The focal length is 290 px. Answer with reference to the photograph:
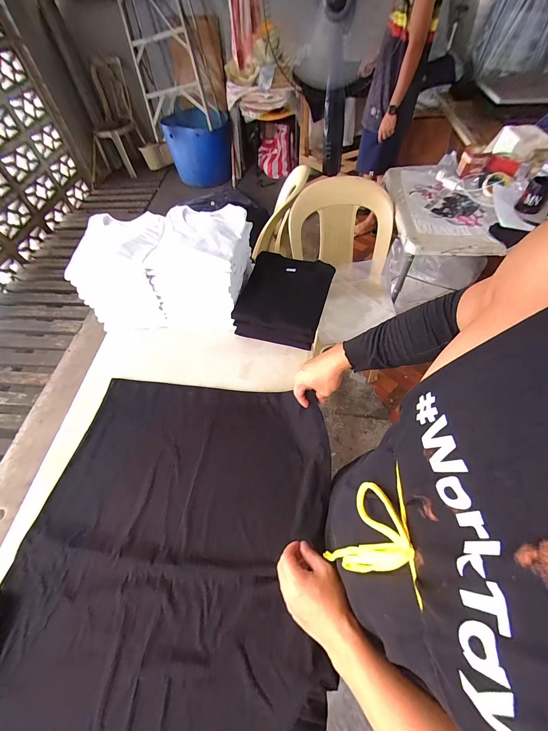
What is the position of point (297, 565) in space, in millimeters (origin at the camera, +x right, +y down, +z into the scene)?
(35, 303, 434)

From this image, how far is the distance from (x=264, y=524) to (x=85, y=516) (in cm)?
36.0

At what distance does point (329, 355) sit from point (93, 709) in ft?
2.16

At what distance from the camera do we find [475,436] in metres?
0.19

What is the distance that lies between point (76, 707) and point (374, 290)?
1488 mm

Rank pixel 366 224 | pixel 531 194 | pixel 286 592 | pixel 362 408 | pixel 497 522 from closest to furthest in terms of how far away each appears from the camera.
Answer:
1. pixel 497 522
2. pixel 286 592
3. pixel 531 194
4. pixel 362 408
5. pixel 366 224

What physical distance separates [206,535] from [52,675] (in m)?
0.29

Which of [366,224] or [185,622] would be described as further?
[366,224]

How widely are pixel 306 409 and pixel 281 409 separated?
8.2cm

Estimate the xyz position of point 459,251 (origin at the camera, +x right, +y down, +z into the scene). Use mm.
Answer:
(658, -404, 1015)

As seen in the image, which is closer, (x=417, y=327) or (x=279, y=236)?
(x=417, y=327)

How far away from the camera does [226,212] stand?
788mm

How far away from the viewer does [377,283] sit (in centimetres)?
135.0

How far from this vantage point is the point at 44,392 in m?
1.69

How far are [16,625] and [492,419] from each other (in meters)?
0.77

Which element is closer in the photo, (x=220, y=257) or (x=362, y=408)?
(x=220, y=257)

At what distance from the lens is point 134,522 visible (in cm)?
57.3

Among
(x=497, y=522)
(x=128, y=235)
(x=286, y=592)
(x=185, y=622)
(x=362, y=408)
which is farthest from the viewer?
(x=362, y=408)

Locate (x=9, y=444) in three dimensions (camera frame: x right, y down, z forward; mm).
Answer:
(-1416, 421, 1537)

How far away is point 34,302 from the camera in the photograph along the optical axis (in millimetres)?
2262

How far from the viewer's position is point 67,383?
1730 millimetres

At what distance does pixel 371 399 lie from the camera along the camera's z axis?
154.8 centimetres

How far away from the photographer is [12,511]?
54.47 inches
